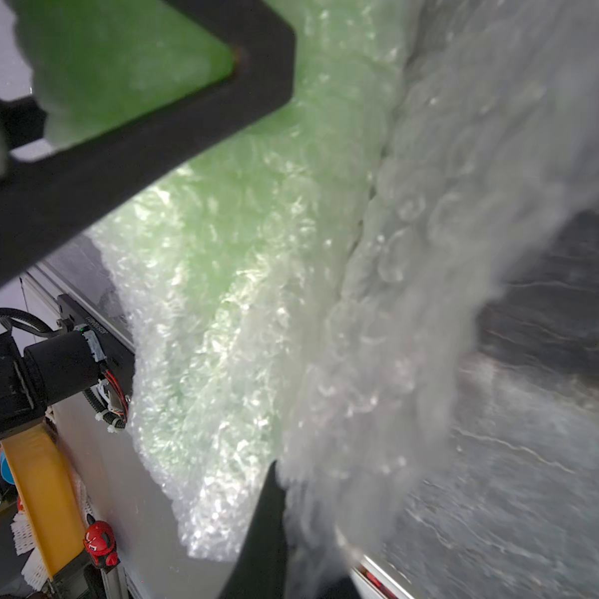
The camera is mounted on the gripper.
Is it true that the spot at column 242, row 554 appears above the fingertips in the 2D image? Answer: no
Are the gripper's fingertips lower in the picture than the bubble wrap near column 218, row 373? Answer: yes
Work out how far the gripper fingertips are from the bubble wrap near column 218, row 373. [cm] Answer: 3.7 cm
